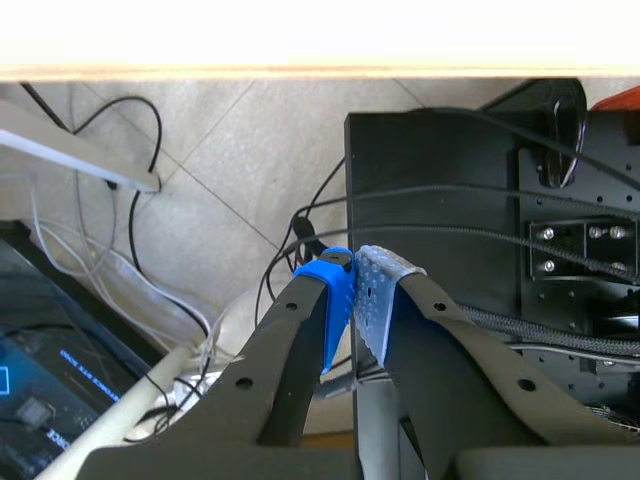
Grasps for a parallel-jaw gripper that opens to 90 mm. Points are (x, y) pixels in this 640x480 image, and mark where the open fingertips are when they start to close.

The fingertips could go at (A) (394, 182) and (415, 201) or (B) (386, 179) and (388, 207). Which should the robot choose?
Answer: B

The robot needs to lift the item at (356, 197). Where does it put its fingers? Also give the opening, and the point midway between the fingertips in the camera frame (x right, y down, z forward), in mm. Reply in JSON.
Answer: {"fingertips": [[403, 178], [406, 206]], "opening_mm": 25, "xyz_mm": [74, -51, 358]}

